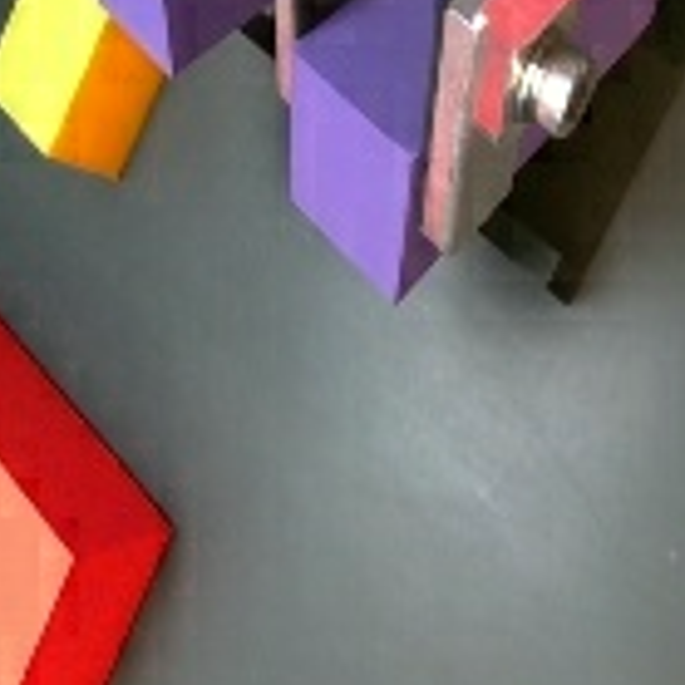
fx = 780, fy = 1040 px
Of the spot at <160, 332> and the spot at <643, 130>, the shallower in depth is the spot at <643, 130>.
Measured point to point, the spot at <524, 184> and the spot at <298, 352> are eight centimetres apart.
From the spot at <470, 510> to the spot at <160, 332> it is twelve centimetres.
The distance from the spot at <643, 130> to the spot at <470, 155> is ten centimetres.
